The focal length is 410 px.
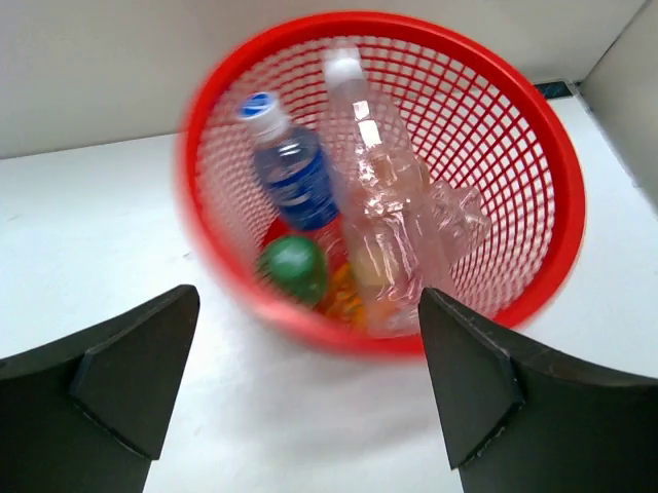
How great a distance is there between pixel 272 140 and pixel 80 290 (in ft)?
0.84

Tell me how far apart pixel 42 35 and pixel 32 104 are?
0.09 m

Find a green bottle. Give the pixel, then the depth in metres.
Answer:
(293, 266), 0.337 metres

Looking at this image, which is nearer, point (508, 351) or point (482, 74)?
point (508, 351)

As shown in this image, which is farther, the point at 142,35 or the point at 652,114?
the point at 652,114

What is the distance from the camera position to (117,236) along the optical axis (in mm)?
435

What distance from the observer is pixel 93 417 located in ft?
0.28

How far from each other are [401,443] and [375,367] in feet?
0.24

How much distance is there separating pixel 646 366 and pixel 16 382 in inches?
22.16

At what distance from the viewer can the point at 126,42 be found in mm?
425

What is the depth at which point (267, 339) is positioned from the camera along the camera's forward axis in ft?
1.34

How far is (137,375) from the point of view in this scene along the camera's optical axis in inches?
4.07

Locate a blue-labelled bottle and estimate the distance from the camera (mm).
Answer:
[296,177], 348 mm

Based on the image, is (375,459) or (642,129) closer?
(375,459)

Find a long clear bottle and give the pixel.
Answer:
[388,211]

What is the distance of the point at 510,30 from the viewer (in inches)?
21.00

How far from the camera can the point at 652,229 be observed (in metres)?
0.52

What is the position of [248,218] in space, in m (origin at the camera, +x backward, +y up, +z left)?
(-0.387, 0.031, 0.070)

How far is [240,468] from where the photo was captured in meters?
0.36

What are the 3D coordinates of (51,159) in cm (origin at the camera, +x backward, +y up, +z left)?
(-46.3, 10.5, 31.2)

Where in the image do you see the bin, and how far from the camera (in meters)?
(507, 144), 0.380 meters
